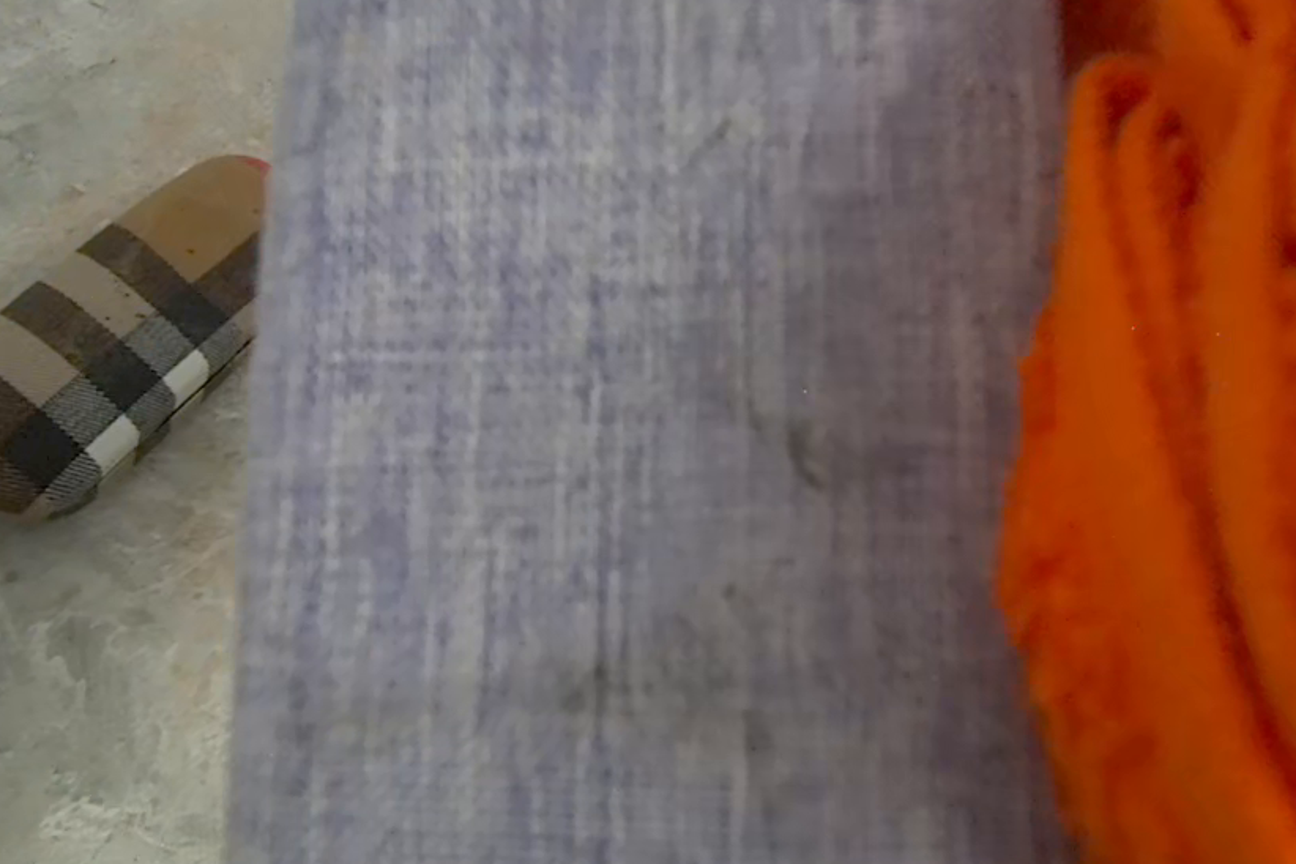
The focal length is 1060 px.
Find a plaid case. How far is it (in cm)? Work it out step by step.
Location: (51, 399)
Edge pixels: (56, 267), (179, 408)
Size in the image = sqrt((179 - 56)^2 + (408 - 267)^2) = 187 px
Real size ≈ 6.1 cm
Distance from the camera = focal length * real size / size in the image = 1060 * 6.1 / 187 = 34.6 cm
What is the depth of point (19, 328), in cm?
34.5
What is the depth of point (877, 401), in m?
0.068
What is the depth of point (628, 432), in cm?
6.9
